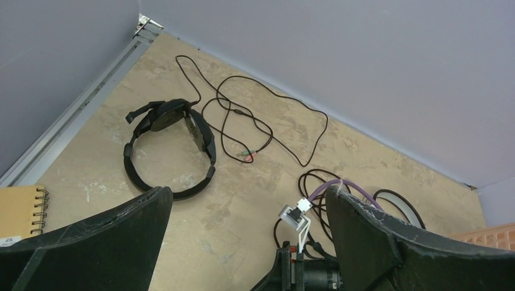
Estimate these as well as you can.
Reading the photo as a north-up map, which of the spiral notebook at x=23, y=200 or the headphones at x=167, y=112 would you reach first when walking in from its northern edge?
the headphones
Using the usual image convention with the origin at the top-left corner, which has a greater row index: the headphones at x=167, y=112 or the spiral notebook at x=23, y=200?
the spiral notebook
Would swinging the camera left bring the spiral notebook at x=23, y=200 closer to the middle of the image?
yes
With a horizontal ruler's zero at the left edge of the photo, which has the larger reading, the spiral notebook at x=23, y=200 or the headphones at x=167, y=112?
the headphones
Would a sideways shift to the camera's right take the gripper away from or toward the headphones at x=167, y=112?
away from
